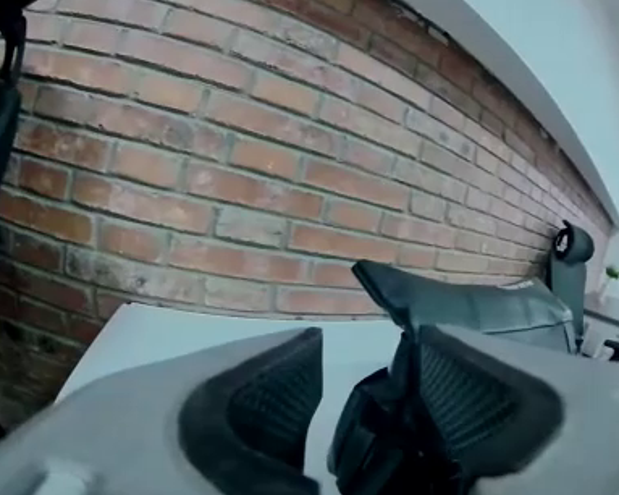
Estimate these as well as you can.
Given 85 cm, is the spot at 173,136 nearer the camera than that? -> Yes
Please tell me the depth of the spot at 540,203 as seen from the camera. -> 64.7 cm from the camera.
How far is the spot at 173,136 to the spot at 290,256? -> 27.0 cm
